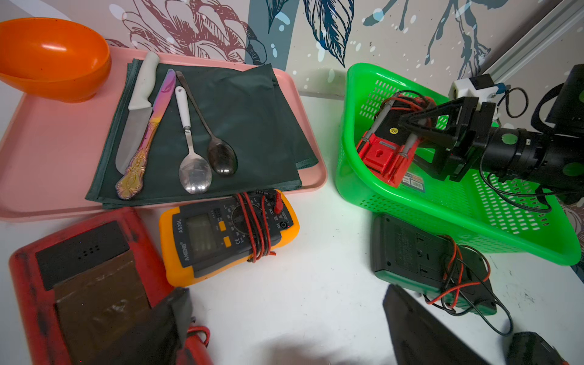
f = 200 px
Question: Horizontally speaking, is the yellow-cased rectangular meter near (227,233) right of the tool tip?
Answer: Nope.

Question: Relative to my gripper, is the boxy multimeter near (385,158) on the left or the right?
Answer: Easy: right.

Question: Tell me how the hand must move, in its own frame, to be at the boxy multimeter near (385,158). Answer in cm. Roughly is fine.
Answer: In the end effector's own frame, reaching the boxy multimeter near (385,158) takes a move of 14 cm to the right, 2 cm down and 22 cm forward.

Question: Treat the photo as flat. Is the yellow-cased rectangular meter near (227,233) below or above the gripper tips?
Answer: The yellow-cased rectangular meter near (227,233) appears above the gripper tips in the photo.

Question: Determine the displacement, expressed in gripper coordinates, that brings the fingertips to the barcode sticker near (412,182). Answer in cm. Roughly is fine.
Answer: Using the gripper's own axes, the move from the fingertips to the barcode sticker near (412,182) is 23 cm to the right, 9 cm down and 28 cm forward.

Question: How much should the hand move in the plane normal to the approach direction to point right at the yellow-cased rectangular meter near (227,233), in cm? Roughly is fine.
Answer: You'd move 6 cm to the left and 5 cm down.

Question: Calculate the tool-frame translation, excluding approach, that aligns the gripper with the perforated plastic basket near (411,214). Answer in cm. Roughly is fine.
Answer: The sideways and vertical offset from the gripper's axis to the perforated plastic basket near (411,214) is 17 cm to the right and 9 cm down.

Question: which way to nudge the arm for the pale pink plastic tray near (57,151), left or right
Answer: The pale pink plastic tray near (57,151)? left.

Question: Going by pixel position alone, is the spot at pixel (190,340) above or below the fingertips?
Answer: The spot at pixel (190,340) appears below the fingertips in the image.

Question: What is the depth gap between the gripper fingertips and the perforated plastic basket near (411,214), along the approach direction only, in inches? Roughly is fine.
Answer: About 7 in along the axis.

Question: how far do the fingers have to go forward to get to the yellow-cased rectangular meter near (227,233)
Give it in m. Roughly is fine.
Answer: 0.10 m more.

